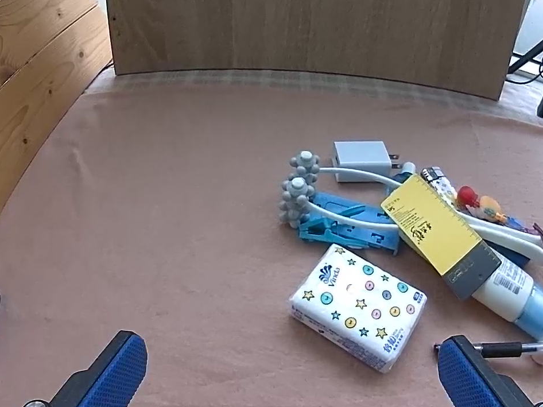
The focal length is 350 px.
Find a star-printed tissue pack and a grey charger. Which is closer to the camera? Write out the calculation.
Star-printed tissue pack: at (357, 305), depth ~ 20.7 cm
Grey charger: at (360, 156), depth ~ 29.5 cm
Compare the depths: 20.7 < 29.5
Closer to the camera: star-printed tissue pack
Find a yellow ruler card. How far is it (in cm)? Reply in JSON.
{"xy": [442, 229], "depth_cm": 24.0}
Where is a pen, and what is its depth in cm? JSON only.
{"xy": [527, 345], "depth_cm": 19.7}
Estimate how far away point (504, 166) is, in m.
0.338
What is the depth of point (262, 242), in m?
0.265
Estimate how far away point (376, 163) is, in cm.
29.1
